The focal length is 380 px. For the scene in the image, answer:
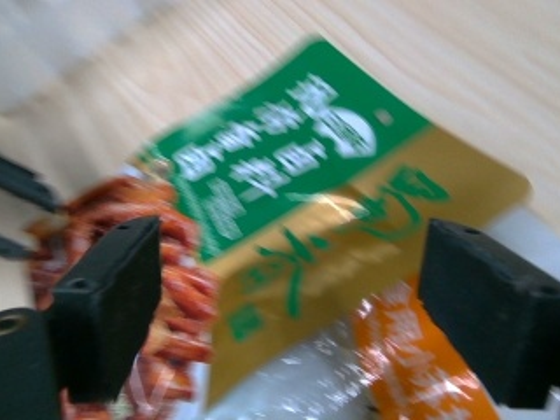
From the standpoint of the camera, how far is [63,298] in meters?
0.061

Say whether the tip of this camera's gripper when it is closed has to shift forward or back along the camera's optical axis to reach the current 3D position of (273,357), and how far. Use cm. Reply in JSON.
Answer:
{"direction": "forward", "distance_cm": 3.9}

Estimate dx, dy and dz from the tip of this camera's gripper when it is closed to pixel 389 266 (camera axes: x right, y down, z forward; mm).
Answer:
(44, 17, 49)

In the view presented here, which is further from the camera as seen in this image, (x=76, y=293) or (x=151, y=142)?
(x=151, y=142)

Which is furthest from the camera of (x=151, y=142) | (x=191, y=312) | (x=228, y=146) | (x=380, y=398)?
(x=151, y=142)

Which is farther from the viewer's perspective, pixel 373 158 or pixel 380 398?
pixel 373 158

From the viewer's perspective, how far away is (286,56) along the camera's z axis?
257 millimetres

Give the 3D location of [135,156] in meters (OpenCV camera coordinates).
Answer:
(-0.094, -0.035, 0.241)

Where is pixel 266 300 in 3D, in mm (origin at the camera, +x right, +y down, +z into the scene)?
(-6, 38, 161)

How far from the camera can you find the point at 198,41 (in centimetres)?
27.4

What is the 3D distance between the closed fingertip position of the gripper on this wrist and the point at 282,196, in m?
0.080

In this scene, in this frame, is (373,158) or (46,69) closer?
(373,158)

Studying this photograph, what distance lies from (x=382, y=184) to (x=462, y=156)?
37 millimetres

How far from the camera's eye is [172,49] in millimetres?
274

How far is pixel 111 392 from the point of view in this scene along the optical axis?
0.066 m

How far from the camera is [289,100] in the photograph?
232mm

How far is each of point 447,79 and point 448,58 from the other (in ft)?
0.053

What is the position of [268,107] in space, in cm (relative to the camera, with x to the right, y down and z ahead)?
(-0.7, -6.2, 23.2)

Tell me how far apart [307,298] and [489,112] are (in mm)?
153

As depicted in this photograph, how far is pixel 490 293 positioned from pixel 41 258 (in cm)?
22.8

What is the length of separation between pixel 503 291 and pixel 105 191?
0.704 feet

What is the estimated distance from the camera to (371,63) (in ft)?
0.805

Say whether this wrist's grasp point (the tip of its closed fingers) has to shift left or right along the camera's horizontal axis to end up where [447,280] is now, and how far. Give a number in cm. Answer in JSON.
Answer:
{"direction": "right", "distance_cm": 3.7}

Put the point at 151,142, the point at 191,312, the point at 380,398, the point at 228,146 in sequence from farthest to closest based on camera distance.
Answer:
1. the point at 151,142
2. the point at 228,146
3. the point at 191,312
4. the point at 380,398

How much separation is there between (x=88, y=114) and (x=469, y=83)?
0.249 metres

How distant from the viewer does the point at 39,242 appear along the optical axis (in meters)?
0.221

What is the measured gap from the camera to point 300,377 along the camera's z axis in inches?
5.95
